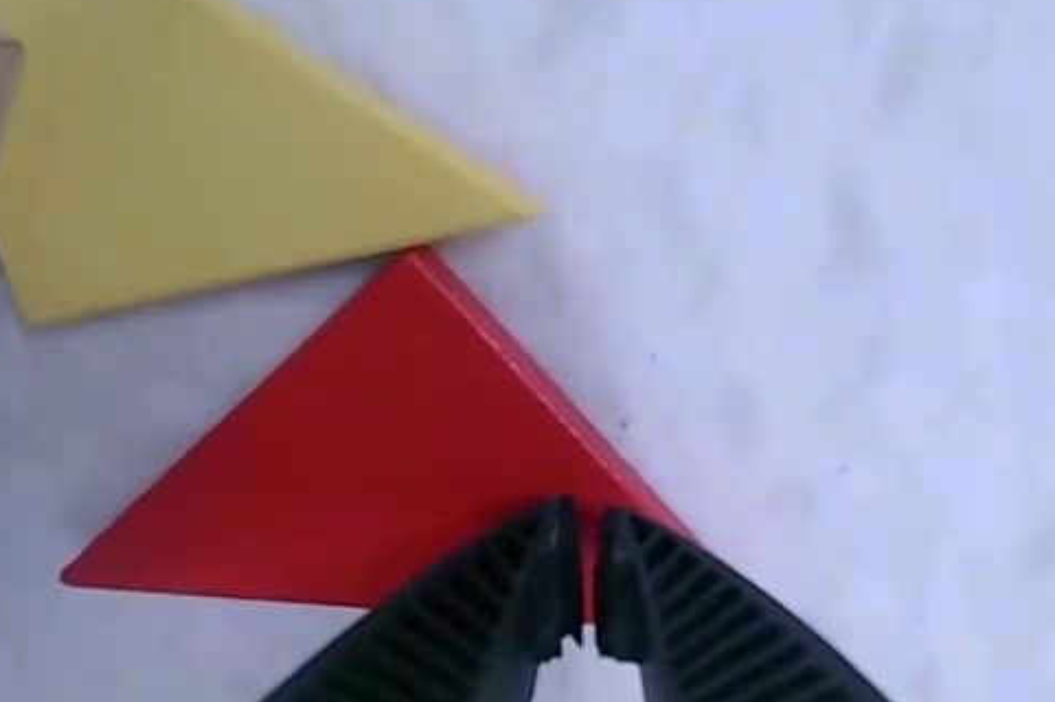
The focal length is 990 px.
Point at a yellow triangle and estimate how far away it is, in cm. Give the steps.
Position in the image: (185, 156)
Opposite edges: (39, 319), (238, 12)
Span in pixels = √((238 - 39)² + (319 - 12)²) = 366 px
Actual span ≈ 4.8 cm
Depth = focal length · actual span / span in pixels = 990 · 4.8 / 366 = 13.0 cm
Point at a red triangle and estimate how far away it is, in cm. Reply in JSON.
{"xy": [411, 426], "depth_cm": 12.8}
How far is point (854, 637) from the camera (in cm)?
14.2
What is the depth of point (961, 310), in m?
0.129
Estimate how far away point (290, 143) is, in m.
0.121
